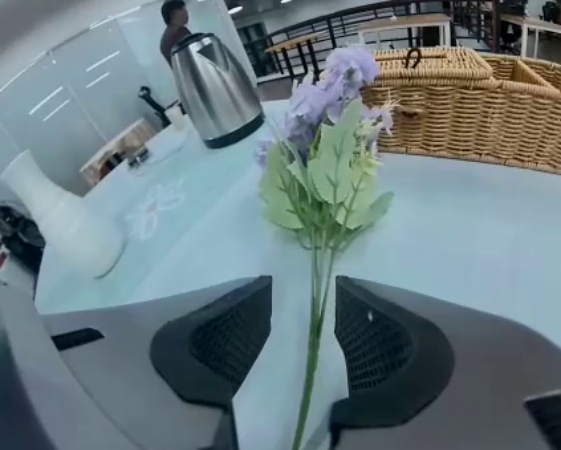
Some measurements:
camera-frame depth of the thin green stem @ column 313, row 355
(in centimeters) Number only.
11.6

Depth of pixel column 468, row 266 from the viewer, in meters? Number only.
0.103

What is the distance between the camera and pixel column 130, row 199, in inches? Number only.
14.7

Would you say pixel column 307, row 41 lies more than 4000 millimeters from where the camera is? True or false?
False.

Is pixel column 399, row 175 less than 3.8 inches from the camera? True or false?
False.

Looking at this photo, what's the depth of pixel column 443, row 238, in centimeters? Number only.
12.1

